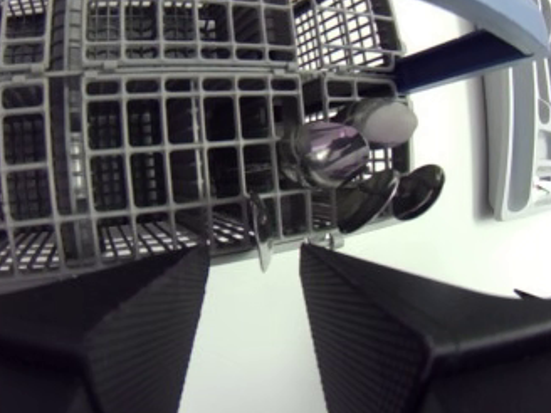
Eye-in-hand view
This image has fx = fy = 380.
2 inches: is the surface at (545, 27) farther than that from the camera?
yes
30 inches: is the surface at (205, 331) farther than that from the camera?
no
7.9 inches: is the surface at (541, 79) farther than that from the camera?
yes
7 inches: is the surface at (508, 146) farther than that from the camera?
yes
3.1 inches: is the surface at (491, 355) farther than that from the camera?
no
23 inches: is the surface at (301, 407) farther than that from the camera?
no
